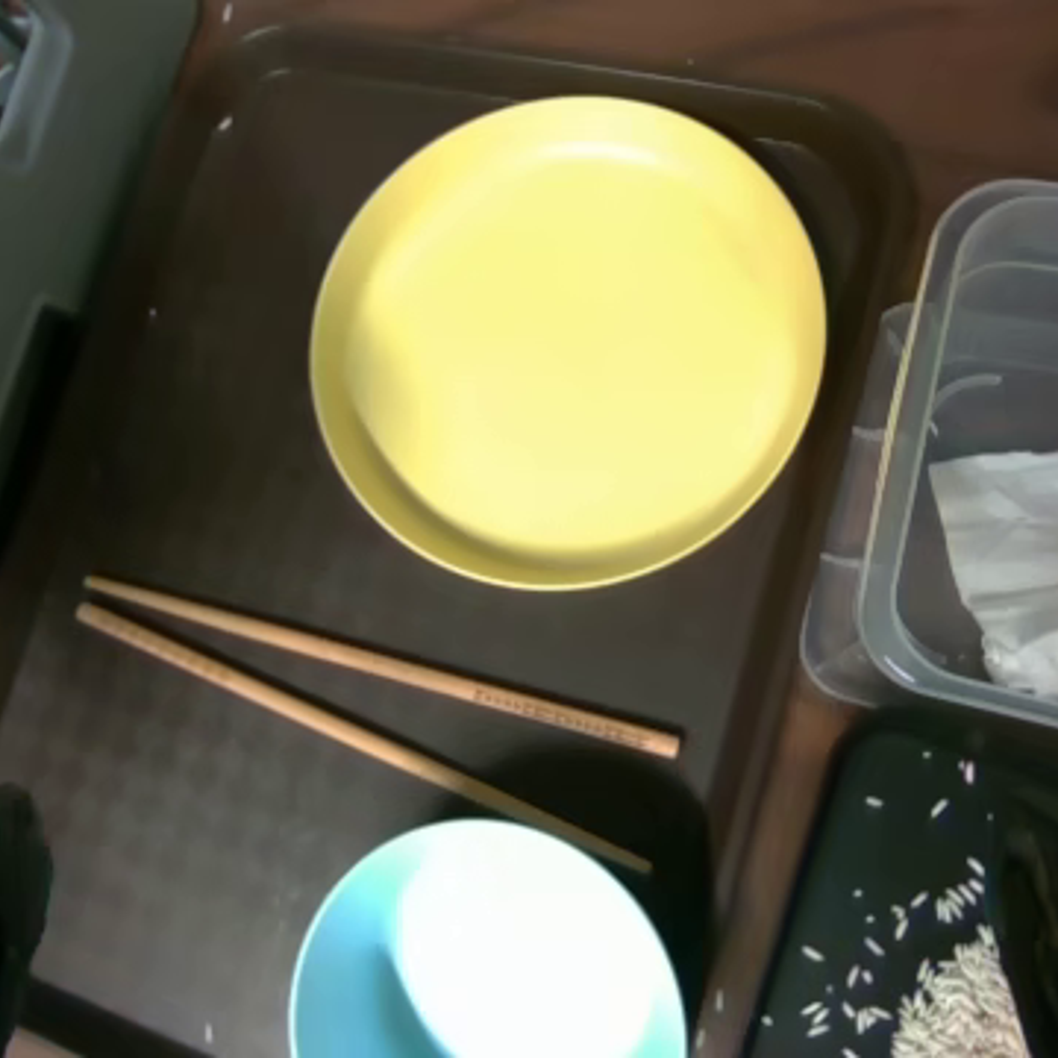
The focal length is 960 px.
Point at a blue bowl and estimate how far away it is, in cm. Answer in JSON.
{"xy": [407, 994], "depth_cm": 32.6}
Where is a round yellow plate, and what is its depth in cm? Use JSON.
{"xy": [568, 324], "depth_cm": 36.1}
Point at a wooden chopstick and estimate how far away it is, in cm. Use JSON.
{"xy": [621, 733], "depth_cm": 33.2}
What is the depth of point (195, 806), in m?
0.360
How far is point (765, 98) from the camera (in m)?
0.364
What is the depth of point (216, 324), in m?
0.395
